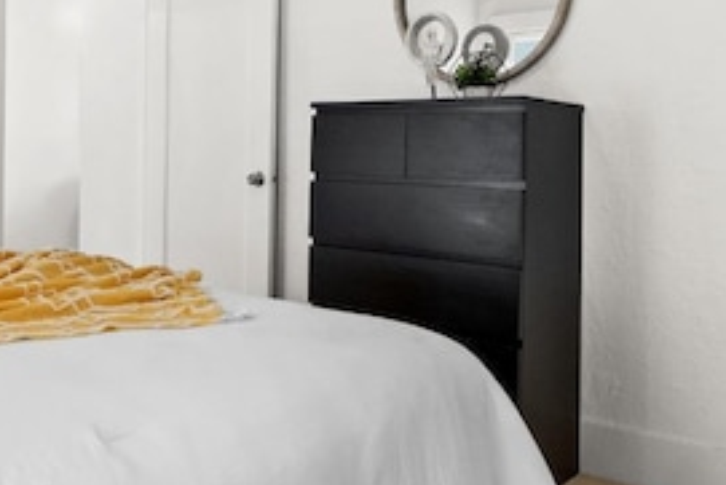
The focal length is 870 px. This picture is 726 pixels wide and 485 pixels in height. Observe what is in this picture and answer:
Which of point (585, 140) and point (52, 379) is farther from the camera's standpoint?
point (585, 140)

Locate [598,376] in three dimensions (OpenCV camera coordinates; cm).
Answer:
(78, 43, 298)

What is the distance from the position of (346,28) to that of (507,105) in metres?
1.18

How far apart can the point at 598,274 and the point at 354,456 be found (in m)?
1.85

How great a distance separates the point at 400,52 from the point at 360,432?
7.47ft

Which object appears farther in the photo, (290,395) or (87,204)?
(87,204)

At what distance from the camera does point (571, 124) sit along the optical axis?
278 cm

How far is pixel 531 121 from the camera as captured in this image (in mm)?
2528

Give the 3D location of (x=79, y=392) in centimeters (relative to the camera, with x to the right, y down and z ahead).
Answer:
(-38, 20, 117)

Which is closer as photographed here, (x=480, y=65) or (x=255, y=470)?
(x=255, y=470)

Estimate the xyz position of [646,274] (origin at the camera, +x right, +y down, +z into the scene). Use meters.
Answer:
(0.90, 0.09, 2.84)

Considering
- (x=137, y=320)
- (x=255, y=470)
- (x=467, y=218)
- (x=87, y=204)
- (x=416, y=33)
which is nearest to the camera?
(x=255, y=470)

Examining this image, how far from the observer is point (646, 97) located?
2.78 m

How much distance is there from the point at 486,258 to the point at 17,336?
147 centimetres

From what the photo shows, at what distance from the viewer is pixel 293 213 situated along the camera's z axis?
3739mm

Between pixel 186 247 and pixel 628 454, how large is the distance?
6.87 ft

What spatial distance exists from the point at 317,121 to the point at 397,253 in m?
0.55

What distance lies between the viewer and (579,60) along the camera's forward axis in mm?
2903

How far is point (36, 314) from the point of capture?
1632 mm

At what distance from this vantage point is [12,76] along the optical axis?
5.37m

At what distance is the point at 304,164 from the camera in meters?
3.68

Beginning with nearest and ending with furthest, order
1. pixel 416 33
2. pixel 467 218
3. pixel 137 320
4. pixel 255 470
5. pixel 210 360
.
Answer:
pixel 255 470 < pixel 210 360 < pixel 137 320 < pixel 467 218 < pixel 416 33

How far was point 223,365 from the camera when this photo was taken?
4.37 ft
